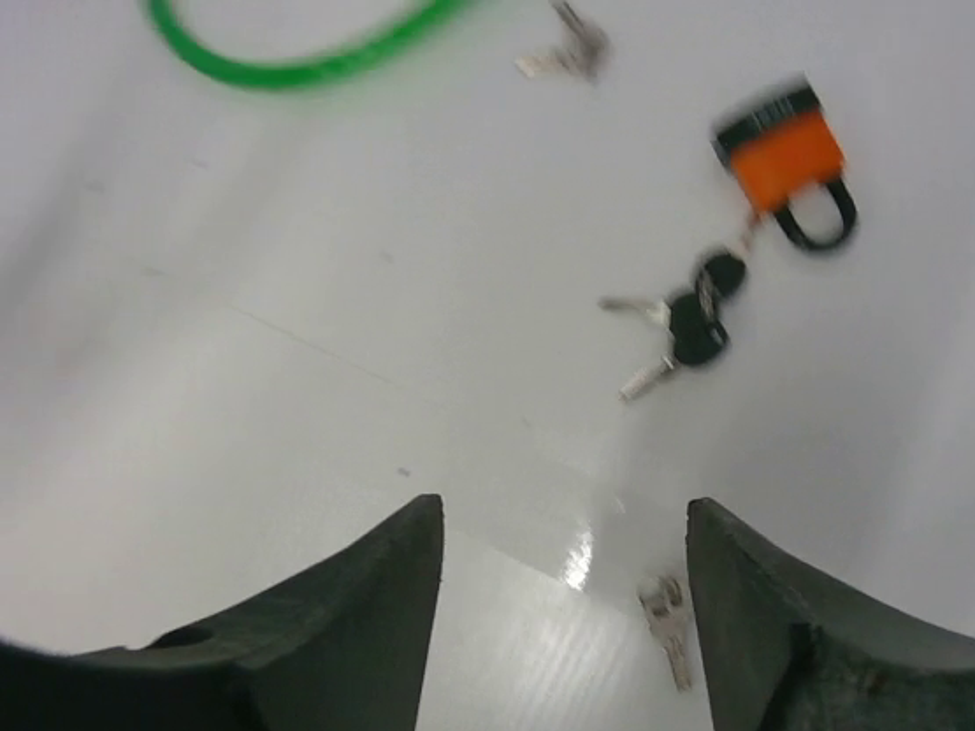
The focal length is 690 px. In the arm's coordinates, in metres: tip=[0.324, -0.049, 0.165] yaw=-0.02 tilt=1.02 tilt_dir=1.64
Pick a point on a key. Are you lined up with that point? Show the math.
Key: pixel (661, 598)
Spot straight below the gripper: (623, 520)
Error right in the image ≈ 0.016 m
Error up in the image ≈ -0.034 m
Image right, in the arm's axes = (cos(yaw), sin(yaw)) = (cos(-0.02), sin(-0.02)) = (1.000, -0.020)
Image up, in the arm's axes = (-sin(yaw), cos(yaw)) = (0.020, 1.000)
Move = error right × image right + error up × image up = 0.016 × (1.000, -0.020) + (-0.034) × (0.020, 1.000) = (0.015, -0.034) m
Goal = tip + move = (0.324, -0.049) + (0.015, -0.034) = (0.339, -0.083) m
Length of the move = √(0.015² + (-0.034)²) = 0.037 m
Lined up (within 0.02 m)? 0.037 ≥ 0.02, so no
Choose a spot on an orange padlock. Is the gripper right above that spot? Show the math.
Orange padlock: pixel (779, 148)
Spot straight below the gripper: (623, 520)
Error right in the image ≈ 0.072 m
Error up in the image ≈ 0.159 m
Image right, in the arm's axes = (cos(yaw), sin(yaw)) = (cos(-0.02), sin(-0.02)) = (1.000, -0.020)
Image up, in the arm's axes = (-sin(yaw), cos(yaw)) = (0.020, 1.000)
Move = error right × image right + error up × image up = 0.072 × (1.000, -0.020) + 0.159 × (0.020, 1.000) = (0.075, 0.158) m
Goal = tip + move = (0.324, -0.049) + (0.075, 0.158) = (0.399, 0.109) m
Length of the move = √(0.075² + 0.158²) = 0.175 m
Lined up (within 0.02 m)? 0.175 ≥ 0.02, so no
